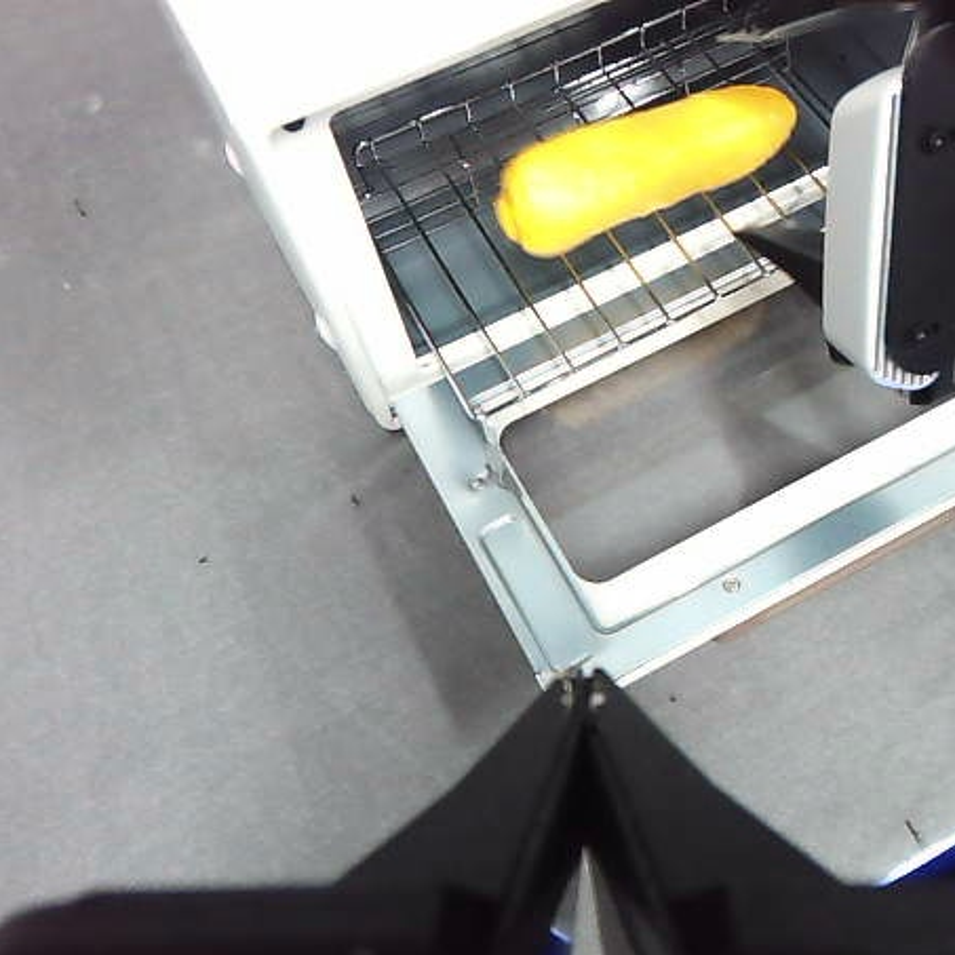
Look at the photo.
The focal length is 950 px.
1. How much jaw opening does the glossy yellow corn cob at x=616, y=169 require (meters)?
Around 0.039 m.
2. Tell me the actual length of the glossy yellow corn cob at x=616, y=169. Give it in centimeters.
Around 13.4 cm.
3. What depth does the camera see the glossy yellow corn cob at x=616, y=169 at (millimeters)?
Around 376 mm.
